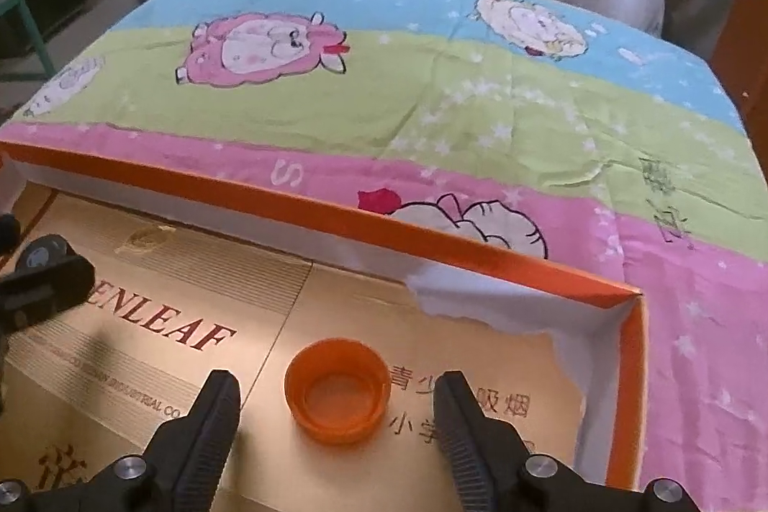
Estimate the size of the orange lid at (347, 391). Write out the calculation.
True span ≈ 3.0 cm
Edges: (284, 391), (389, 391)
Apparent span = 389 - 284 = 105 px
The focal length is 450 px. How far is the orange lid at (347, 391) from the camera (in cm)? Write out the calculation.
Depth = focal length × true span / apparent span = 450 × 3.0 / 105 = 12.9 cm
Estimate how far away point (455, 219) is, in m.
0.18
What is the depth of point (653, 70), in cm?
25.5
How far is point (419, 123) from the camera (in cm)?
21.1
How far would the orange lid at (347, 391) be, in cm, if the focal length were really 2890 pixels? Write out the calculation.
Depth = focal length × true span / apparent span = 2890 × 3.0 / 105 = 82.6 cm
